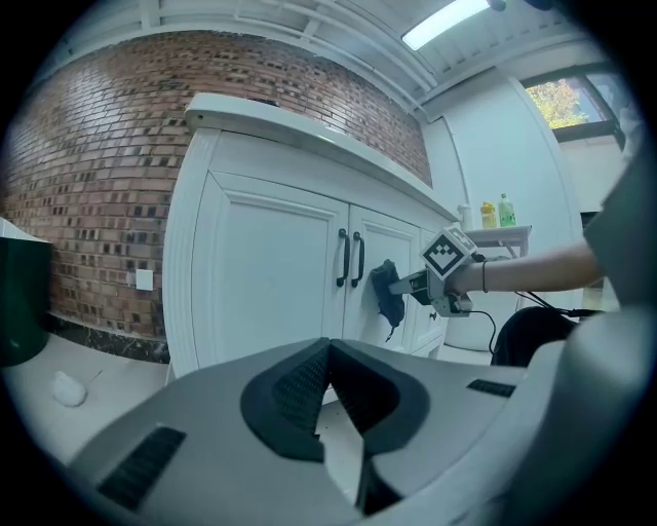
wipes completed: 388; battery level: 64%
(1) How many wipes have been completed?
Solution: 388 wipes
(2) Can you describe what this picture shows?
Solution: A wrist-camera view shows a white cabinet against a brick wall, with a person at the right reaching a hand-held gripper toward its doors.
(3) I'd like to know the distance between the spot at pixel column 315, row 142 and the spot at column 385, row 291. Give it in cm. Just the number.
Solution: 36
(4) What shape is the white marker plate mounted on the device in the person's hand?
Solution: The marker plate is square.
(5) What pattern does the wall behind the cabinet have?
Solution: It has a brick pattern with rows of reddish-brown and tan bricks.
